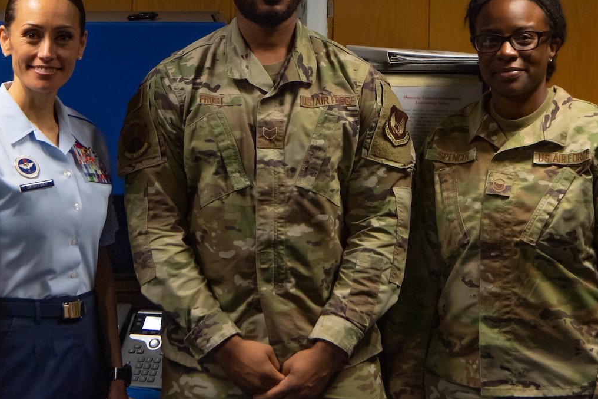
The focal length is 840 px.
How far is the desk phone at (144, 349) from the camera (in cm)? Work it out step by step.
Opposite edges: (141, 309), (141, 387)
True size across the view ≈ 18.8 cm
Apparent size = 387 − 309 = 78 px
Distance from the camera = focal length × true size / apparent size = 840 × 18.8 / 78 = 202.5 cm
